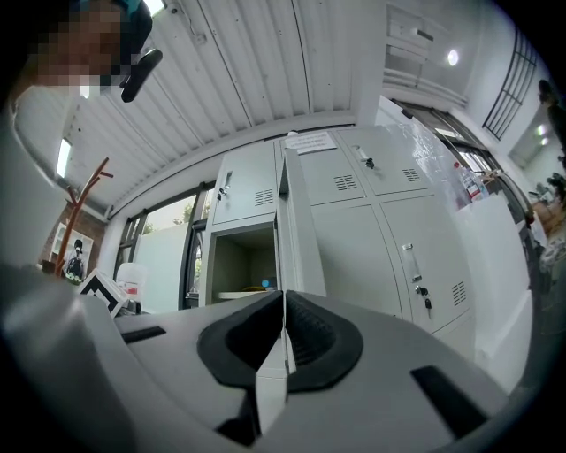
Do you think pixel (206, 165) or the open locker door at (301, 233) is closer to the camera? -> The open locker door at (301, 233).
How far is pixel (201, 202) from me, looking through this camera (millimetres)? -> 1598 mm, roughly.
How far does the camera sit from pixel (207, 121) (millimetres)? -> I'd say 1245 mm.
depth check: pixel (217, 281) vs pixel (235, 163), which is farther -> Pixel (235, 163) is further away.
Need the closer of pixel (198, 293) and pixel (324, 259) to the camera. -> Pixel (324, 259), by the look of it.
